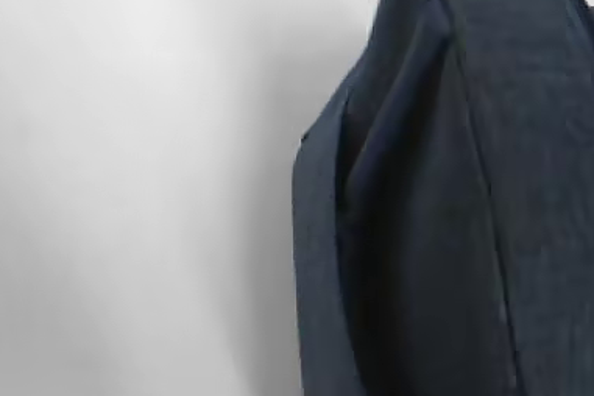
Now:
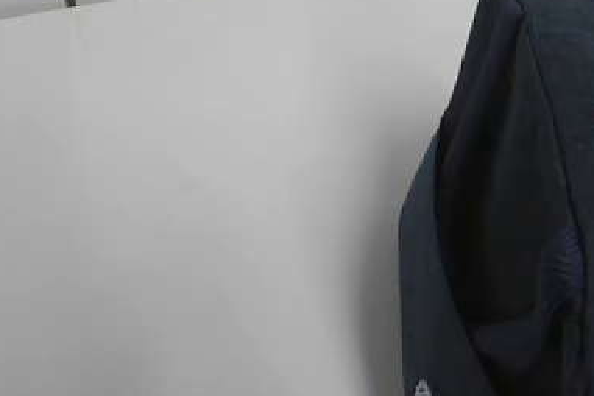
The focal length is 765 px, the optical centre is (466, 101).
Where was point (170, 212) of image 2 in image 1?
[24, 183]
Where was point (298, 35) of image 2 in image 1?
out of view
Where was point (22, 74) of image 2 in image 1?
out of view
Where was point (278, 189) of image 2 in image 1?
[155, 147]
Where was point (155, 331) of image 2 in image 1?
[22, 332]
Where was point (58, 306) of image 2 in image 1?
out of view
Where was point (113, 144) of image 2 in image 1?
out of view
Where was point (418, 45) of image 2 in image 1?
out of view
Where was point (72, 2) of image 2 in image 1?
out of view
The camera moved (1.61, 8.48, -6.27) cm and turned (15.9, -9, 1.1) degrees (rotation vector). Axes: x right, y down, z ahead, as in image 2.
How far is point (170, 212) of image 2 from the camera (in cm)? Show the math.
Same point in image 1: (24, 183)
Lens distortion: small
Corrected for the turn = (24, 183) rotated by (-15.9, 9, -1.1) degrees = (152, 403)
Shift in y = 403 - 212 = 191 px
Pixels from centre = 403 - 101 = 302 px
Depth = (focal length * move down - pixels from centre * move ahead) / shift = (765 * 8.48 - 302 * (-6.27)) / 191 = (6487.2 - (-1893.54)) / 191 = 8380.74 / 191 = 43.9 cm
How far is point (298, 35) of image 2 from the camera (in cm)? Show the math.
Same point in image 1: out of view, so can't triangulate
Depth: about 55.7 cm
